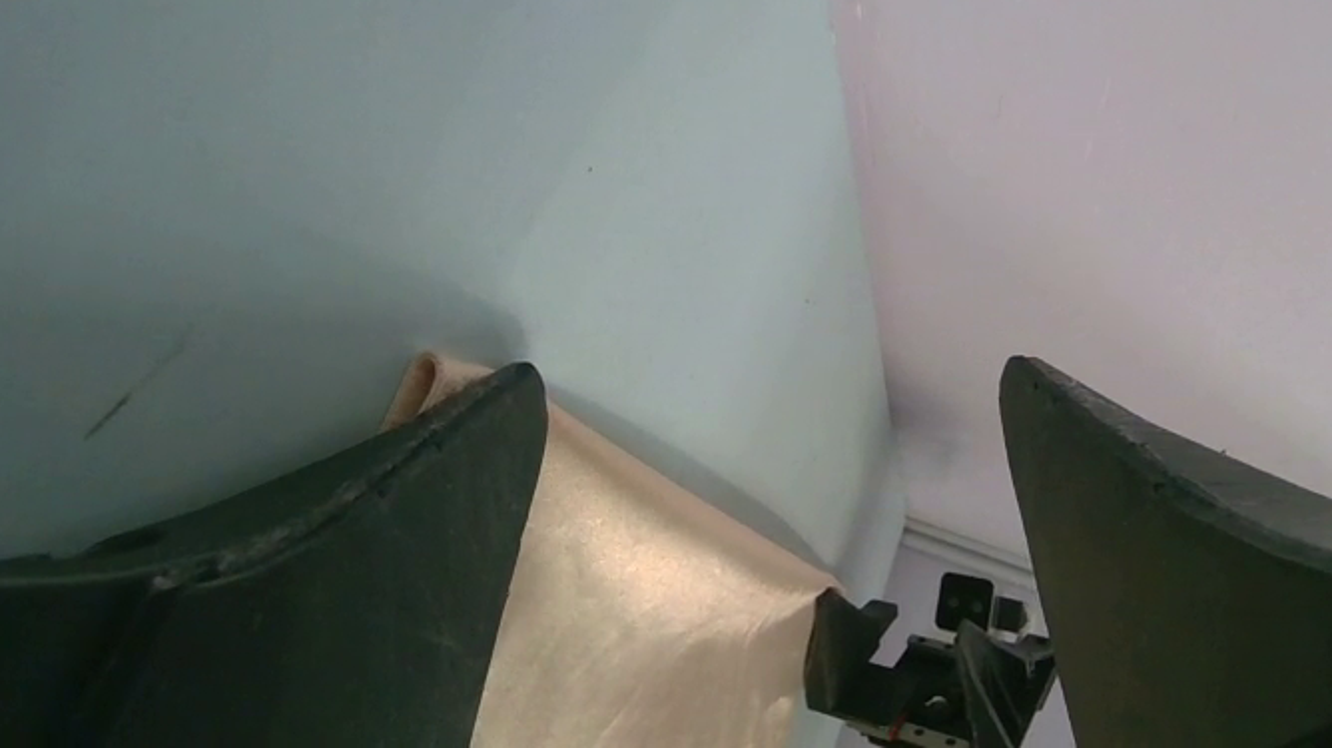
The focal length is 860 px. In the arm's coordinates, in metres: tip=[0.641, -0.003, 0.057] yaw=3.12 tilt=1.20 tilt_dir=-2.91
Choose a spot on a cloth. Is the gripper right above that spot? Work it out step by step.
Cloth: at (657, 619)
Spot straight below the gripper: (570, 323)
Offset right in the image ≈ 0.014 m
Offset up in the image ≈ -0.122 m
Image right, in the arm's axes = (cos(yaw), sin(yaw)) = (cos(3.12), sin(3.12)) = (-1.000, 0.022)
Image up, in the arm's axes = (-sin(yaw), cos(yaw)) = (-0.022, -1.000)
Move = offset right * image right + offset up * image up = 0.014 * (-1.000, 0.022) + (-0.122) * (-0.022, -1.000) = (-0.011, 0.122) m
New position = tip + move = (0.641, -0.003) + (-0.011, 0.122) = (0.630, 0.119) m
Length of the move = sqrt((-0.011)^2 + 0.122^2) = 0.122 m
Lined up (within 0.02 m)? 0.122 >= 0.02, so no
